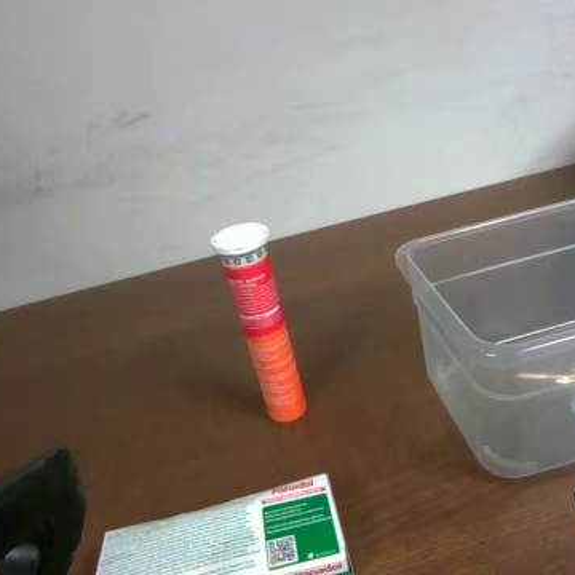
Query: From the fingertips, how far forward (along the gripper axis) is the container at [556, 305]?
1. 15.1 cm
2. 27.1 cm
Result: 2
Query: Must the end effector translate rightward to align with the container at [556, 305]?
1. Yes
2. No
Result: 1
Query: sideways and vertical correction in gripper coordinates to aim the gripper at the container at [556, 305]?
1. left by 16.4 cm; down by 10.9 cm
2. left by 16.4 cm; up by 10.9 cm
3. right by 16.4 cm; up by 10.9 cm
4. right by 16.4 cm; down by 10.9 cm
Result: 4
